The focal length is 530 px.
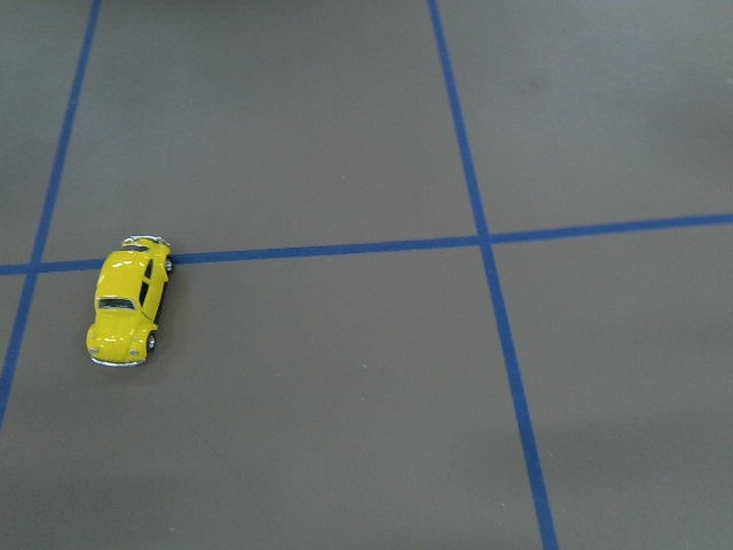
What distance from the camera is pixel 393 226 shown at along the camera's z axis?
46.6cm

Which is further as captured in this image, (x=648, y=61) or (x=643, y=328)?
(x=648, y=61)

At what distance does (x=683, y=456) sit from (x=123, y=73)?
0.626m

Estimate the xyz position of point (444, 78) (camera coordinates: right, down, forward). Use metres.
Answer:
(0.082, -0.205, 0.555)

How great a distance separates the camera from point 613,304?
42.7 centimetres

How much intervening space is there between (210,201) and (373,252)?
0.159m

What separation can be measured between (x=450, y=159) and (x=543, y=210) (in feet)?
0.321

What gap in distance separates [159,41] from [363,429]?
48.5cm

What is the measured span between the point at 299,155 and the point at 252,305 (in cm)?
16.0

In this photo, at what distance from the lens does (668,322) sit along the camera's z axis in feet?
1.372

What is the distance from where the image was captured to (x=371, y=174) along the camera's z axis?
1.621 ft

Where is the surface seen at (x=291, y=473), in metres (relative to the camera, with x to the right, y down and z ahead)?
(-0.053, 0.141, 0.371)

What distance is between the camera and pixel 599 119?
51.9 centimetres

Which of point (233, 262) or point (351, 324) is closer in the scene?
point (351, 324)

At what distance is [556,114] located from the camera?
1.718 ft

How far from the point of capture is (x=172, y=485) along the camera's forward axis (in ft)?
1.211

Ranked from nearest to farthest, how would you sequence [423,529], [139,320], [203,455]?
[423,529] → [203,455] → [139,320]

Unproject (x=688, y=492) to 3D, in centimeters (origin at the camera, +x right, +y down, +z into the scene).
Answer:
(22.0, 15.0, 35.9)

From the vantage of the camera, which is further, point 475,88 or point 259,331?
point 475,88

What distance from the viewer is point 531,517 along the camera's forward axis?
13.93 inches

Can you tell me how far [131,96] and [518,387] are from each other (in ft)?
1.559

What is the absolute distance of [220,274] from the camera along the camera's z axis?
44.8 cm

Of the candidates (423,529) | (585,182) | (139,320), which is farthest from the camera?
(585,182)
